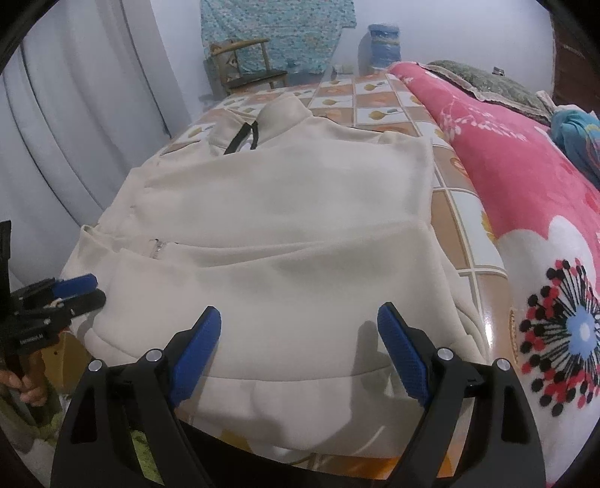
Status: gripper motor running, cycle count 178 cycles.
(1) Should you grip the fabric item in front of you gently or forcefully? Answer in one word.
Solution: Gently
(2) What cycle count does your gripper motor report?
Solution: My gripper motor reports a count of 178 cycles.
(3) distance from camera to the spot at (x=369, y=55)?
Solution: 138.8 cm
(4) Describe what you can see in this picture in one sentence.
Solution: A cream-coloured garment is spread out on a tile-patterned surface in front of my gripper, with a pink floral blanket to the right, a grey curtain to the left, and a chair and a blue water jug in the background.
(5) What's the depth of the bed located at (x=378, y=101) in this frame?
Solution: 40.3 cm
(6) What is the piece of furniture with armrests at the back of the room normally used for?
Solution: It is normally used for sitting on.
